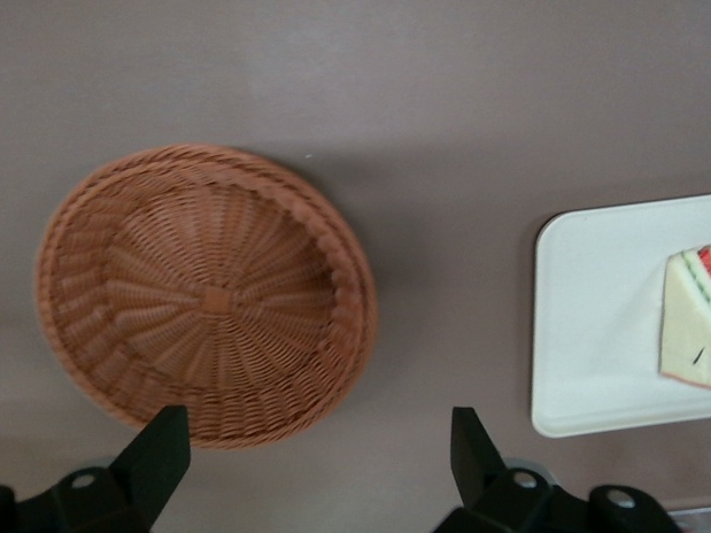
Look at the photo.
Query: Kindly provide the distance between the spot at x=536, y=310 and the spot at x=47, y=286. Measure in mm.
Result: 456 millimetres
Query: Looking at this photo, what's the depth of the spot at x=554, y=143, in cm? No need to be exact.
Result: 40 centimetres
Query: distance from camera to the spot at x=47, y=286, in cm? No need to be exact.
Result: 37 centimetres
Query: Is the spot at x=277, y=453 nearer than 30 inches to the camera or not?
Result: yes
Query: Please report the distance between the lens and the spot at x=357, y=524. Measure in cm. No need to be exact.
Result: 56 centimetres
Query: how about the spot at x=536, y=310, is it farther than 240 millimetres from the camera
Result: yes
